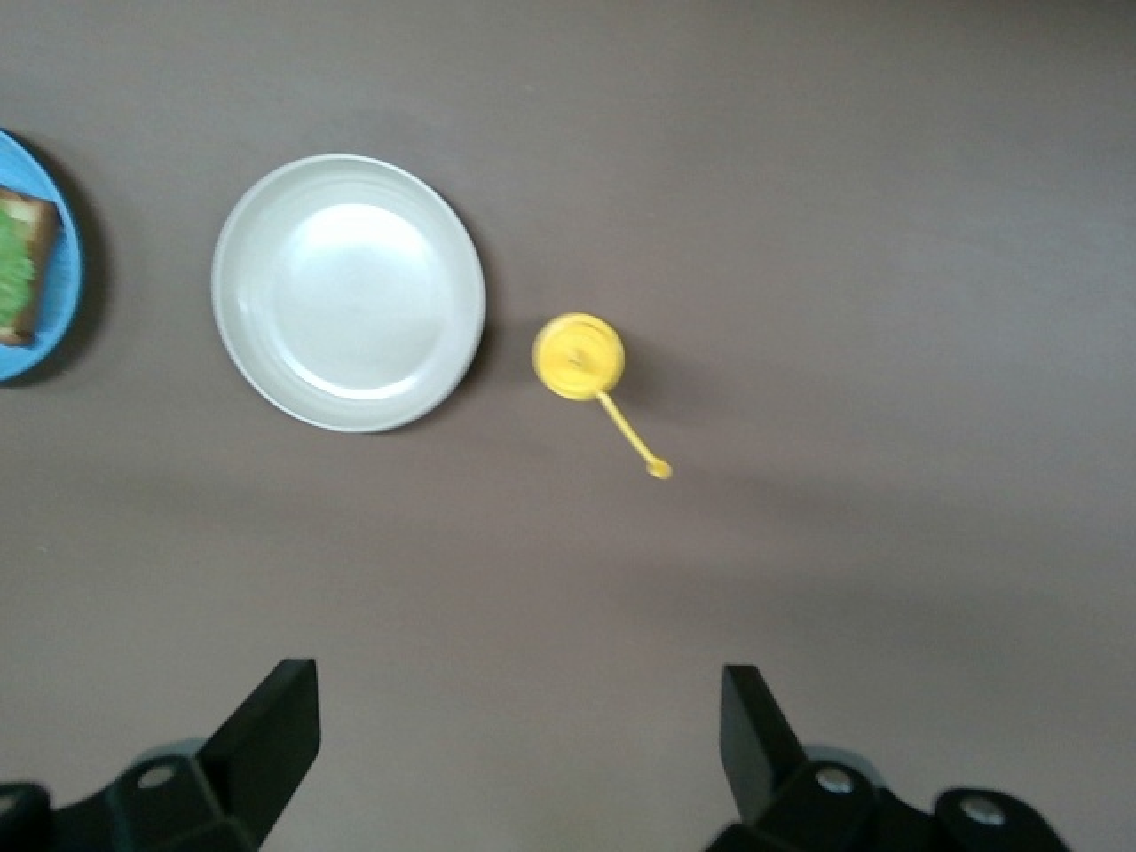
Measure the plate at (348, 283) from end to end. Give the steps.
True span ~ 19.8 cm
Edges: (348, 155), (348, 430)
Apparent span = 430 - 155 = 275 px
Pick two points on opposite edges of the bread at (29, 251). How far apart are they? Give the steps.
True span ~ 10.8 cm
Edges: (29, 197), (29, 343)
Apparent span = 343 - 197 = 146 px
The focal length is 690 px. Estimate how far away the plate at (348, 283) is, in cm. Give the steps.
Depth = focal length * true span / apparent span = 690 * 19.8 / 275 = 49.7 cm
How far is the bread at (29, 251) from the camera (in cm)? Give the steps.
Depth = focal length * true span / apparent span = 690 * 10.8 / 146 = 51.0 cm
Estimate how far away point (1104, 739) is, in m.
0.558
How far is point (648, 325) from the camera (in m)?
0.515
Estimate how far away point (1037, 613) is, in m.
0.542
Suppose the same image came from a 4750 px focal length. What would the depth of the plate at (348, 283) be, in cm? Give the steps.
Depth = focal length * true span / apparent span = 4750 * 19.8 / 275 = 342.0 cm
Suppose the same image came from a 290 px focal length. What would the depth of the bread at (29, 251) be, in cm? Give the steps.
Depth = focal length * true span / apparent span = 290 * 10.8 / 146 = 21.5 cm
